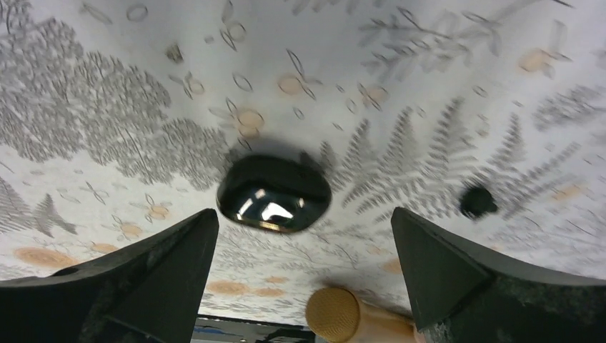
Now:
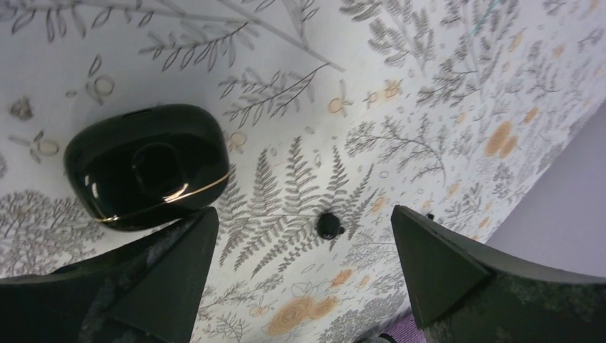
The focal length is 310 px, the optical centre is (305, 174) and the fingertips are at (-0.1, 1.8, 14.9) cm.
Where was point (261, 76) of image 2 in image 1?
[420, 17]
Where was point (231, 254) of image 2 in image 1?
[355, 200]
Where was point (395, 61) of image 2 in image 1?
out of view
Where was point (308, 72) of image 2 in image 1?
[501, 11]
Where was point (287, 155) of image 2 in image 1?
[439, 118]
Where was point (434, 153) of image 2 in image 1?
out of view
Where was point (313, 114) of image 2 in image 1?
[491, 71]
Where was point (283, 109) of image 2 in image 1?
[447, 63]
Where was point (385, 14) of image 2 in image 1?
out of view
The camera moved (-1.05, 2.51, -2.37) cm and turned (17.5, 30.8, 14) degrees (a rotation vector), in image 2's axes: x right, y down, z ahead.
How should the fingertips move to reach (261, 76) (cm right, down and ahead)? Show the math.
Match in image 1: (420, 17)
Lens distortion: small
Without the rotation = (420, 17) rotated by (-17.5, -30.8, -14) degrees = (220, 125)
Shift in y = 125 - 76 = 49 px
Pixels from centre = 125 - 174 = -49 px
Depth = (focal length * move down - pixels from centre * move ahead) / shift = (310 * 2.51 - (-49) * (-2.37)) / 49 = (778.1 - 116.13) / 49 = 661.97 / 49 = 13.5 cm
Right of the camera = (x - centre x) * depth / focal length = (261 - 305) * 13.5 / 310 = -1.9 cm
Down from the camera = (y - centre y) * depth / focal length = (76 - 174) * 13.5 / 310 = -4.3 cm
Offset = (right, down, depth) - fingertips = (-1.9, -4.3, 13.5) - (-0.1, 1.8, 14.9) = (-1.8, -6.1, -1.4) cm
Between the fingers? no
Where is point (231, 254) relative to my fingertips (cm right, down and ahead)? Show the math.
Match in image 1: (355, 200)
Lens distortion: small
Without the rotation = (355, 200) rotated by (-17.5, -30.8, -14) degrees = (199, 315)
Shift in y = 315 - 254 = 61 px
Pixels from centre = 315 - 174 = 141 px
Depth = (focal length * move down - pixels from centre * move ahead) / shift = (310 * 2.51 - 141 * (-2.37)) / 61 = (778.1 - (-334.17)) / 61 = 1112.27 / 61 = 18.2 cm
Right of the camera = (x - centre x) * depth / focal length = (231 - 305) * 18.2 / 310 = -4.3 cm
Down from the camera = (y - centre y) * depth / focal length = (254 - 174) * 18.2 / 310 = 4.7 cm
Offset = (right, down, depth) - fingertips = (-4.3, 4.7, 18.2) - (-0.1, 1.8, 14.9) = (-4.2, 2.9, 3.3) cm
Between the fingers? no
